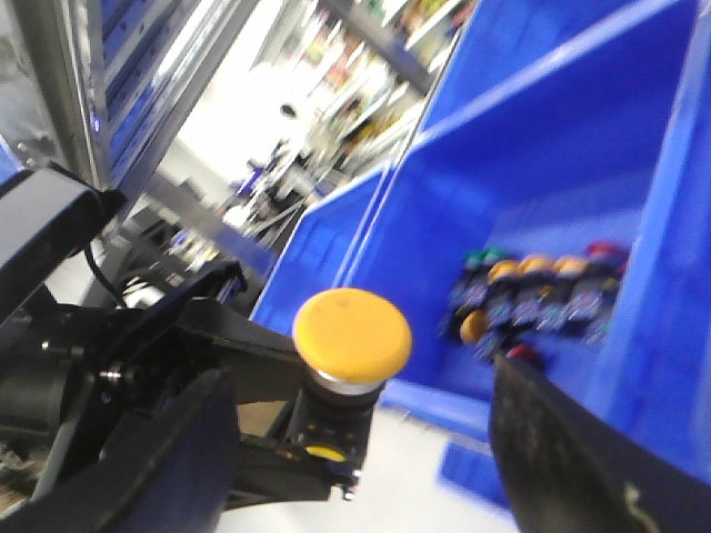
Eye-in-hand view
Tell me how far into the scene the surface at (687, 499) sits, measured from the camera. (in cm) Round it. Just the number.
7
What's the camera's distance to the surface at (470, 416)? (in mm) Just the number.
341
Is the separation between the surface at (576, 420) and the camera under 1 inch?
No.
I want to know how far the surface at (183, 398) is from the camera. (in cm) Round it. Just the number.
10
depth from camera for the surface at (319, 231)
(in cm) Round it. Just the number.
112
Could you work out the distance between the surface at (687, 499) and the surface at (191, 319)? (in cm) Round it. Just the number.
18
